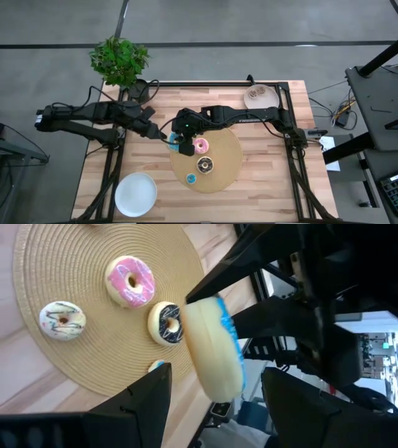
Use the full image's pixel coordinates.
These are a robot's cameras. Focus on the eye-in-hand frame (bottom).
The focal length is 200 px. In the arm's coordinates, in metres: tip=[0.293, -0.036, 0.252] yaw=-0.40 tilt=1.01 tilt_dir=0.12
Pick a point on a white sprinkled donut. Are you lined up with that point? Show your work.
White sprinkled donut: pixel (63, 320)
Where the gripper would land if lowered straight down: (210, 372)
Error right in the image ≈ 0.002 m
Error up in the image ≈ 0.054 m
Image right, in the arm's axes = (cos(yaw), sin(yaw)) = (cos(-0.40), sin(-0.40)) = (0.921, -0.389)
Image up, in the arm's axes = (-sin(yaw), cos(yaw)) = (0.389, 0.921)
Move = error right * image right + error up * image up = 0.002 * (0.921, -0.389) + 0.054 * (0.389, 0.921) = (0.023, 0.049) m
Target = tip + move = (0.293, -0.036) + (0.023, 0.049) = (0.316, 0.013) m
Length of the move = sqrt(0.023^2 + 0.049^2) = 0.054 m
Lined up (within 0.02 m)? 0.054 >= 0.02, so no
